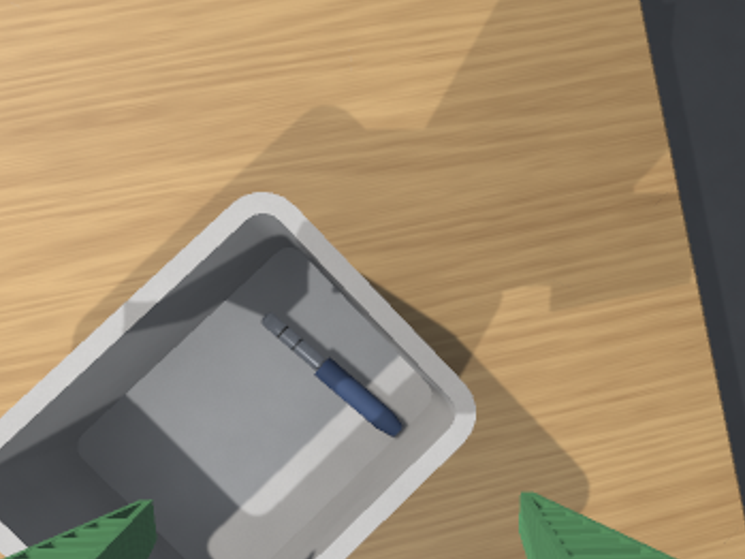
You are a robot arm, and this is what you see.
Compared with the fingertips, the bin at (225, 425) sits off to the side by 5 centimeters left.
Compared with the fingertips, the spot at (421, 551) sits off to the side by 3 centimeters right.
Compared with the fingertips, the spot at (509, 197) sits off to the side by 7 centimeters right.
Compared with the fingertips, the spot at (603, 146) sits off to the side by 11 centimeters right.
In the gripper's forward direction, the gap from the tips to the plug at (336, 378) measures 10 centimeters.
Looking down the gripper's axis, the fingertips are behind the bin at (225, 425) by 10 centimeters.
